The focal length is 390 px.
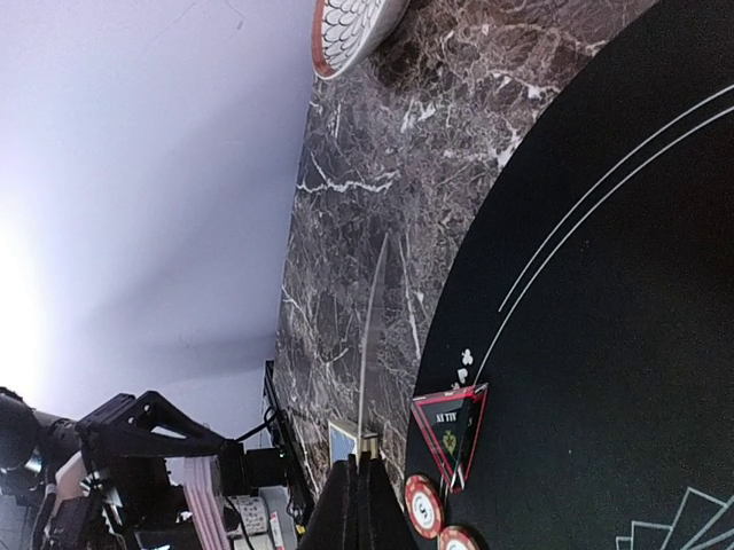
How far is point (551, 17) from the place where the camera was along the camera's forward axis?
14.4cm

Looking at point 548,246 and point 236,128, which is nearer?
point 548,246

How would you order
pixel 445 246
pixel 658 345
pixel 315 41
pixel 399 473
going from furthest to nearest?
pixel 315 41 > pixel 399 473 > pixel 445 246 > pixel 658 345

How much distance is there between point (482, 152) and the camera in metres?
0.200

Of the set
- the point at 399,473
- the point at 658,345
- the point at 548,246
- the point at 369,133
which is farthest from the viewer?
the point at 369,133

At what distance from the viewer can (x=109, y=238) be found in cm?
51.2

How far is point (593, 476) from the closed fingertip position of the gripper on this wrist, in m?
0.105

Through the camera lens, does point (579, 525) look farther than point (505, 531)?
No

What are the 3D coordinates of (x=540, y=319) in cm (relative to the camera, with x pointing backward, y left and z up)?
(-16.1, -8.2, -1.9)

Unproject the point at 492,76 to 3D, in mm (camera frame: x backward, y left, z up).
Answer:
(-187, -75, 109)

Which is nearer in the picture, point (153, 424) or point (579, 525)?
point (579, 525)

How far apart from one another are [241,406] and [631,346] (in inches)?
28.42

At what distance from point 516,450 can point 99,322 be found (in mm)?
634

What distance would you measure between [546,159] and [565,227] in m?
0.033

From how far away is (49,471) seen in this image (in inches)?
7.07

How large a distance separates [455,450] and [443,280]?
10.1 cm

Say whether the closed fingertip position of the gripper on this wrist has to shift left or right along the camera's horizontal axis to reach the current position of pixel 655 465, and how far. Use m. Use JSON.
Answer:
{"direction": "right", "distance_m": 0.107}

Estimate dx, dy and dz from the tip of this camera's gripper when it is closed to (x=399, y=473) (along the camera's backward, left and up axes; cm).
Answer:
(-17.8, -3.3, -9.8)

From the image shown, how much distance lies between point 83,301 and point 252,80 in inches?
17.15

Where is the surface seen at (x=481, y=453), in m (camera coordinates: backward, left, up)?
(-0.190, -0.067, -0.095)

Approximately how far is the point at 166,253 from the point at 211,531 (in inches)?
18.03

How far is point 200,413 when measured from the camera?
0.691 m

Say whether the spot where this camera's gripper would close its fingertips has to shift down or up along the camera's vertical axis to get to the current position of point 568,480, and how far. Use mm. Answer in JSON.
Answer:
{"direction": "down", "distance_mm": 36}

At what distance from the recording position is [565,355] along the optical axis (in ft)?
0.481

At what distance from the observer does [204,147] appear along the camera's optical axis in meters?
0.513

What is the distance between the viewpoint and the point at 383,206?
1.000ft

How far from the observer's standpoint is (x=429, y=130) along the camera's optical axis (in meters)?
0.245
